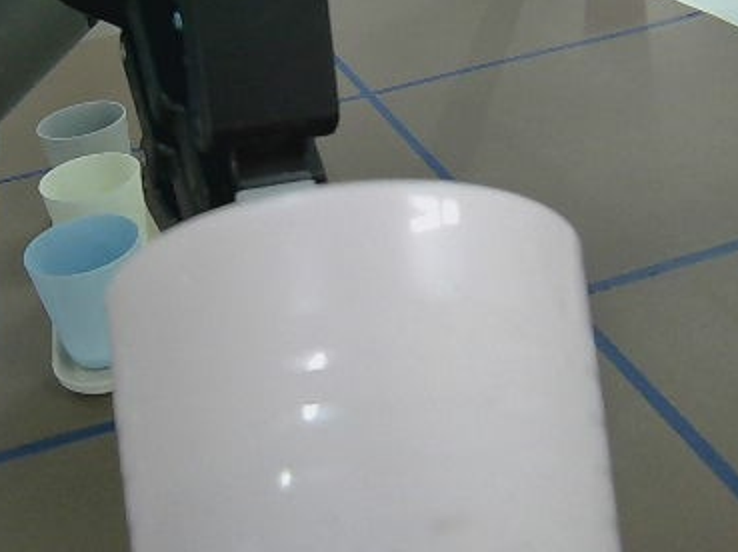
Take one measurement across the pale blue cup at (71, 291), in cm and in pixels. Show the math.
Physical size ≈ 8.6 cm
Opposite edges: (60, 341), (89, 217)
Size in the image = √((89 - 60)² + (341 - 217)²) = 127 px
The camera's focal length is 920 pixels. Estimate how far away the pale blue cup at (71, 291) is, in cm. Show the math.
Depth = focal length × physical size / size in the image = 920 × 8.6 / 127 = 62.3 cm
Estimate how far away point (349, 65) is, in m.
1.060
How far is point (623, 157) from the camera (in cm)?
78.2
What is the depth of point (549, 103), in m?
0.894
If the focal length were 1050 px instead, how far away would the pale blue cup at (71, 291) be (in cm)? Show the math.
Depth = focal length × physical size / size in the image = 1050 × 8.6 / 127 = 71.1 cm
